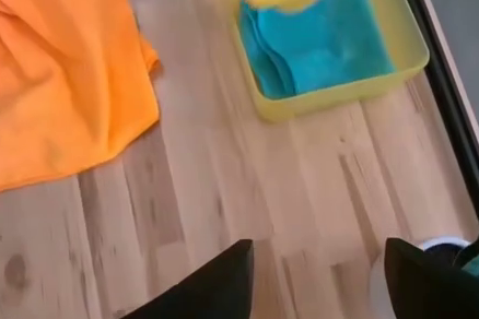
(1) Give the lateral move that would center the gripper on the orange towel at <46, 59>. I need it in cm.
Solution: left: 25.3
(2) sideways move needed to align with the translucent yellow bin at <404, 40> in cm?
Solution: right: 11.4
(3) The translucent yellow bin at <404, 40>: does the gripper go up or down in its camera picture to point straight at it?
Solution: up
(4) Is the translucent yellow bin at <404, 40> still farther away than 20 cm along the line the tool tip is pointing? True or false?
Solution: true
(5) how far ahead of the gripper tips is the orange towel at <46, 59> along its axis
I need it in cm. Leave out the unit.
Solution: 27.7
